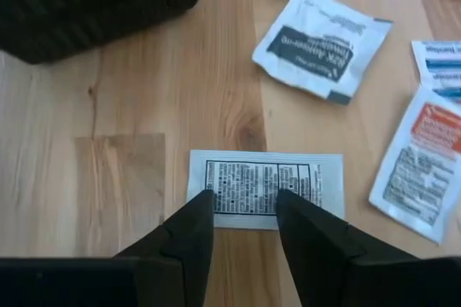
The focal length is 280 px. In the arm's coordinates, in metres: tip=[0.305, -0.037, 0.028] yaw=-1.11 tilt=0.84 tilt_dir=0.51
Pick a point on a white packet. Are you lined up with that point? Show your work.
White packet: at (437, 141)
Going straight down, the gripper lands at: (247, 205)
Gap right in the image ~ 0.083 m
Gap up in the image ~ 0.027 m
Image right, in the arm's axes = (cos(yaw), sin(yaw)) = (cos(-1.11), sin(-1.11)) = (0.445, -0.896)
Image up, in the arm's axes = (-sin(yaw), cos(yaw)) = (0.896, 0.445)
Move = gap right * image right + gap up * image up = 0.083 * (0.445, -0.896) + 0.027 * (0.896, 0.445) = (0.061, -0.062) m
New position = tip + move = (0.305, -0.037) + (0.061, -0.062) = (0.366, -0.099) m
Distance to move = sqrt(0.061**2 + (-0.062)**2) = 0.087 m
Lined up (within 0.02 m)? 0.087 >= 0.02, so no
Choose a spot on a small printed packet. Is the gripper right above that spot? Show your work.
Small printed packet: at (454, 63)
Going straight down, the gripper lands at: (247, 205)
Gap right in the image ~ 0.100 m
Gap up in the image ~ 0.064 m
Image right, in the arm's axes = (cos(yaw), sin(yaw)) = (cos(-1.11), sin(-1.11)) = (0.445, -0.896)
Image up, in the arm's axes = (-sin(yaw), cos(yaw)) = (0.896, 0.445)
Move = gap right * image right + gap up * image up = 0.100 * (0.445, -0.896) + 0.064 * (0.896, 0.445) = (0.102, -0.061) m
New position = tip + move = (0.305, -0.037) + (0.102, -0.061) = (0.407, -0.098) m
Distance to move = sqrt(0.102**2 + (-0.061)**2) = 0.119 m
Lined up (within 0.02 m)? 0.119 >= 0.02, so no
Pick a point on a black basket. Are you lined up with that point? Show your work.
Black basket: at (43, 30)
Going straight down, the gripper lands at: (247, 205)
Gap right in the image ~ -0.080 m
Gap up in the image ~ 0.061 m
Image right, in the arm's axes = (cos(yaw), sin(yaw)) = (cos(-1.11), sin(-1.11)) = (0.445, -0.896)
Image up, in the arm's axes = (-sin(yaw), cos(yaw)) = (0.896, 0.445)
Move = gap right * image right + gap up * image up = -0.080 * (0.445, -0.896) + 0.061 * (0.896, 0.445) = (0.019, 0.099) m
New position = tip + move = (0.305, -0.037) + (0.019, 0.099) = (0.324, 0.062) m
Distance to move = sqrt(0.019**2 + 0.099**2) = 0.101 m
Lined up (within 0.02 m)? 0.101 >= 0.02, so no
